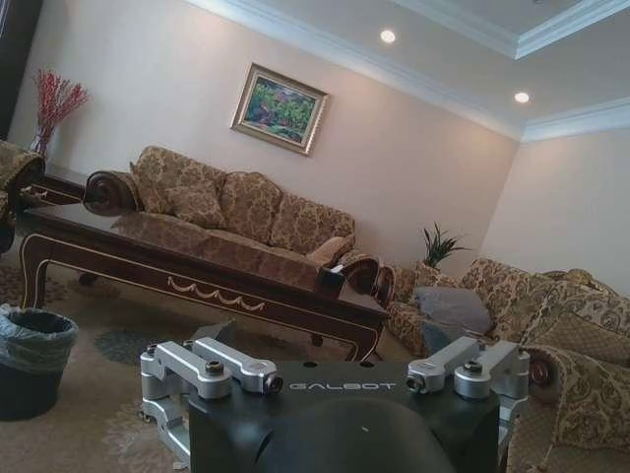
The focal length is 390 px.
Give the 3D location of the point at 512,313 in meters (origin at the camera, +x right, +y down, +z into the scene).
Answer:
(1.299, 0.480, 2.464)

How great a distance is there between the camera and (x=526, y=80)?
3319 millimetres

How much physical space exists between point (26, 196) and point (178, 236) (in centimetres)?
110.7

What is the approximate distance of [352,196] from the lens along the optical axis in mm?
3968

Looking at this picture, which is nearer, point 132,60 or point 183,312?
point 183,312

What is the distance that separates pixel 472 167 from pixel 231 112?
2.577m

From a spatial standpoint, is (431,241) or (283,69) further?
(431,241)

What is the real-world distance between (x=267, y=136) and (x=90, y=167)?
1652mm

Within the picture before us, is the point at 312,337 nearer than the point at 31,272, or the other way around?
the point at 31,272

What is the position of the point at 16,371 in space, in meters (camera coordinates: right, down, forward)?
(-0.861, 0.386, 1.118)

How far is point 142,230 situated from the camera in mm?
1920

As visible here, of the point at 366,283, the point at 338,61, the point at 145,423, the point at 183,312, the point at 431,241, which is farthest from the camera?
the point at 431,241

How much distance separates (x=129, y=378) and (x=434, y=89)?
3.797 meters

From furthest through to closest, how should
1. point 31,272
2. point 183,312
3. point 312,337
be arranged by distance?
point 312,337 > point 183,312 > point 31,272

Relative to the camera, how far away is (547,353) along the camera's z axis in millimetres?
1471

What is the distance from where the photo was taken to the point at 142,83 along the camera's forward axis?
349.9cm

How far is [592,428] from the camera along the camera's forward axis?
1502 millimetres

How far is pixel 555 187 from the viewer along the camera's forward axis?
3.563 m

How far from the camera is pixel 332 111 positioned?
150.70 inches

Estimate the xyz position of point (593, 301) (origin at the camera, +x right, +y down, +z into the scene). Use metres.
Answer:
(1.531, 0.335, 2.067)

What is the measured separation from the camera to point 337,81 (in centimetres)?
379.9

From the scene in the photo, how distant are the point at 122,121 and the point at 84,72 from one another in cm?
51.4

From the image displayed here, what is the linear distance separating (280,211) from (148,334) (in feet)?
6.116
